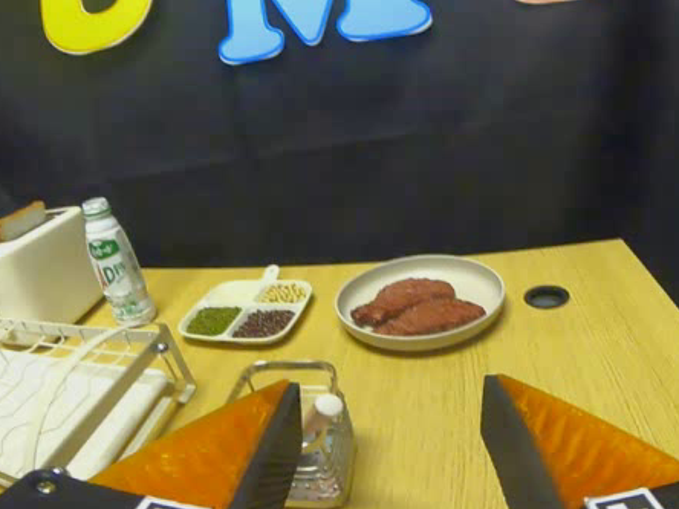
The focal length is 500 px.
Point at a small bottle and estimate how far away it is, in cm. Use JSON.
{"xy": [118, 272], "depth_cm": 57.1}
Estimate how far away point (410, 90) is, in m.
0.76
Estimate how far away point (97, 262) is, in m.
0.56
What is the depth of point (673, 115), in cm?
70.5
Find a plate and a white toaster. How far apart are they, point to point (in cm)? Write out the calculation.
Plate: pixel (479, 283), depth ≈ 60.7 cm
White toaster: pixel (31, 275), depth ≈ 52.0 cm
Gap in the image plane ≈ 57.9 cm
Depth gap = 60.7 − 52.0 = 8.7 cm
Straight-line distance = √(gap in the image plane² + depth gap²) = √(57.9² + 8.7²) = 58.5 cm
